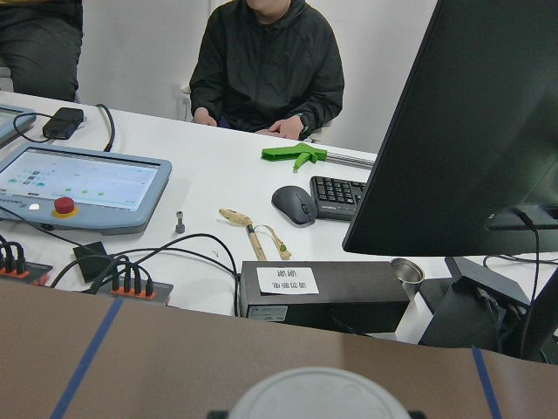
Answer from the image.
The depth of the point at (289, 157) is 97.4 centimeters.
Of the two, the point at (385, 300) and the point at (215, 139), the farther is the point at (215, 139).
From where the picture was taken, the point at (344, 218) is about 80.2 centimeters away.
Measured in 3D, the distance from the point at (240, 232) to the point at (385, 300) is 28.9 centimeters.
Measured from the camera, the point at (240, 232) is 72.3 centimeters away.
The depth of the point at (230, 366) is 39.5 centimeters.
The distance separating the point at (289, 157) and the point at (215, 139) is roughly 18.8 centimeters.
